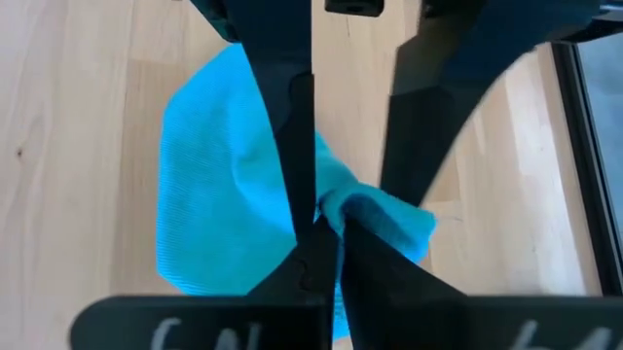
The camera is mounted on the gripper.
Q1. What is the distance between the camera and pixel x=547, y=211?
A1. 37 cm

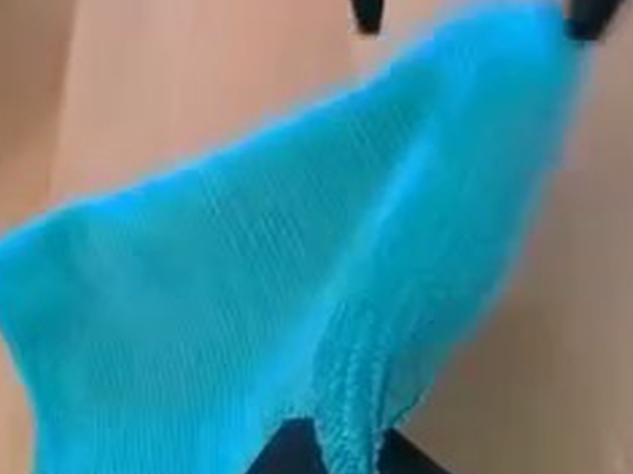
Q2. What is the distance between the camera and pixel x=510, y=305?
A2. 19 cm

